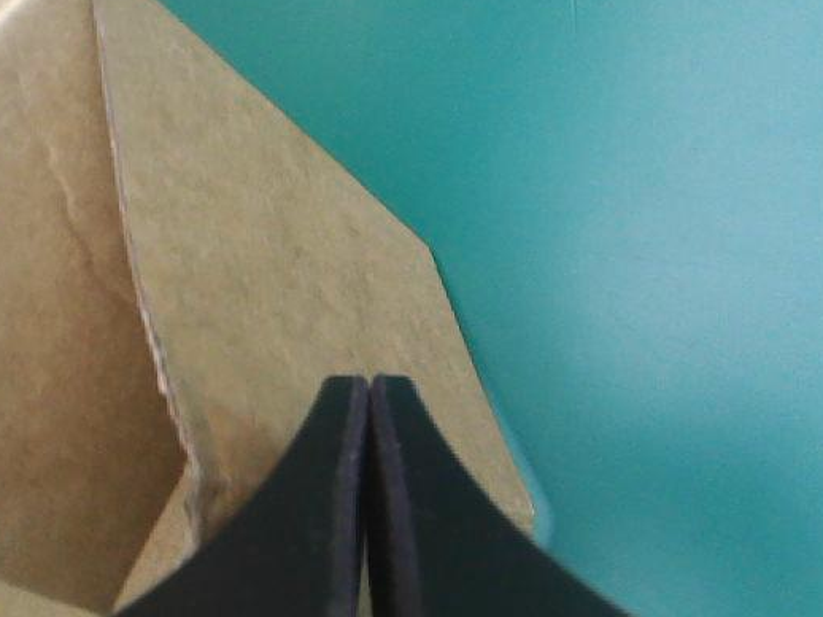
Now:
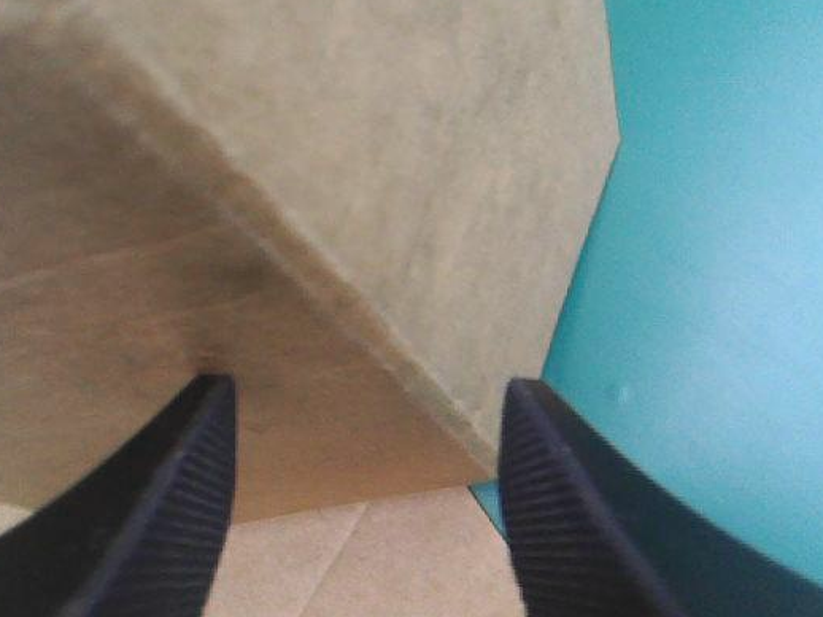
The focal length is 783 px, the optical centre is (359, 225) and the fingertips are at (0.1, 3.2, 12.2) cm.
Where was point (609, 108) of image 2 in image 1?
[410, 237]
